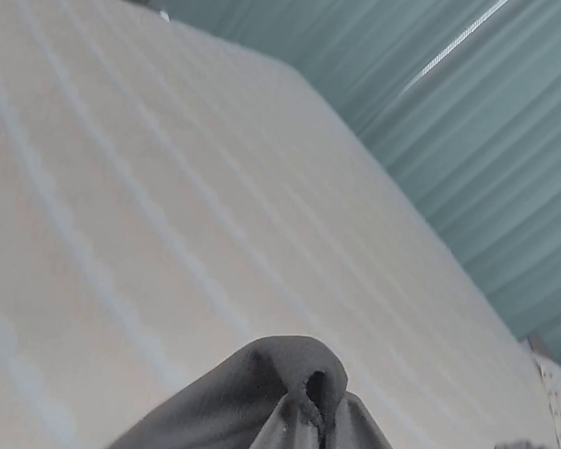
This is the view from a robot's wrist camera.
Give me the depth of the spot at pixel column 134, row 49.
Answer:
The camera is separated from the spot at pixel column 134, row 49 by 433 millimeters.
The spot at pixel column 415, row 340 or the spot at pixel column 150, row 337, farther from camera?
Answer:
Between the spot at pixel column 415, row 340 and the spot at pixel column 150, row 337, the greater distance from the camera belongs to the spot at pixel column 415, row 340.
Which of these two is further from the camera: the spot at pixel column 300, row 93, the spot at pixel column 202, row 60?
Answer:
In this photo, of the spot at pixel column 300, row 93 and the spot at pixel column 202, row 60, the more distant one is the spot at pixel column 300, row 93.
